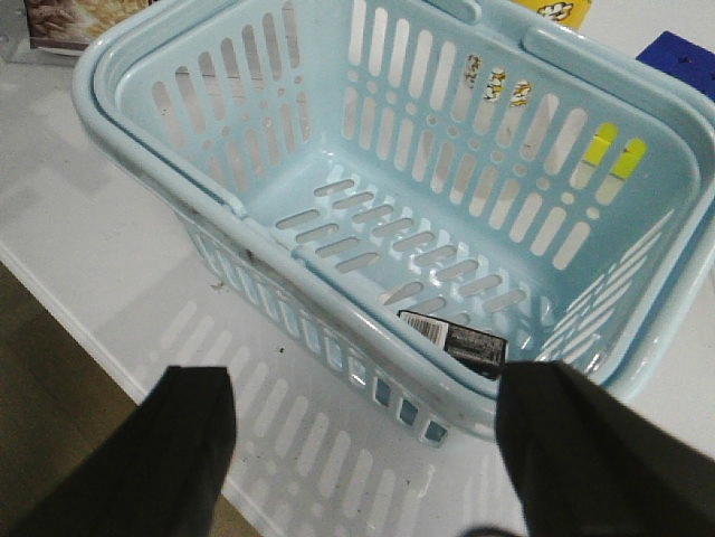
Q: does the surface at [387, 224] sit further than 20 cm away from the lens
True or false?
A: True
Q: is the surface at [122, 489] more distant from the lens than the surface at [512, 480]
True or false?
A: False
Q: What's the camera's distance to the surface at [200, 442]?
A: 9 cm
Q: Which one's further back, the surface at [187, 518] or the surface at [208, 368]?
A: The surface at [208, 368]
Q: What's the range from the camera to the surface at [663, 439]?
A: 8 cm
